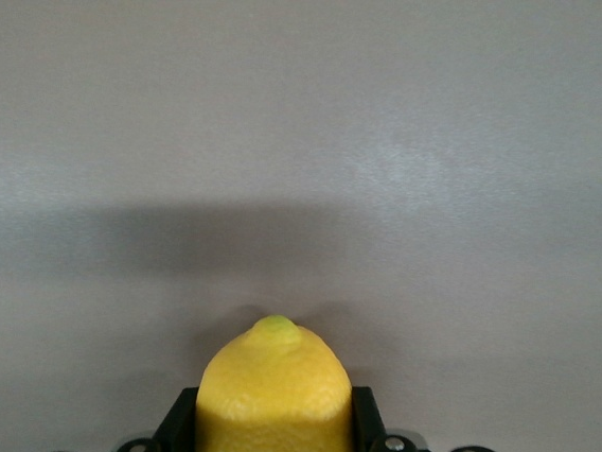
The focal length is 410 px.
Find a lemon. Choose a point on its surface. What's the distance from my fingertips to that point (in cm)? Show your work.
Where the fingertips would meet: at (276, 405), depth ~ 16.4 cm
Lemon: at (273, 445), depth ~ 12.7 cm
Ahead = object depth - fingertip depth = 12.7 - 16.4 = -3.7 cm
Right of the fingertips ~ 0.2 cm
Down from the fingertips ~ -0.1 cm
Distance = sqrt(ahead**2 + right**2 + down**2) = sqrt((-3.7)**2 + 0.2**2 + (-0.1)**2) = 3.7 cm
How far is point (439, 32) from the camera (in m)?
0.158
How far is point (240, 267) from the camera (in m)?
0.169
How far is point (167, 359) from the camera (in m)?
0.174
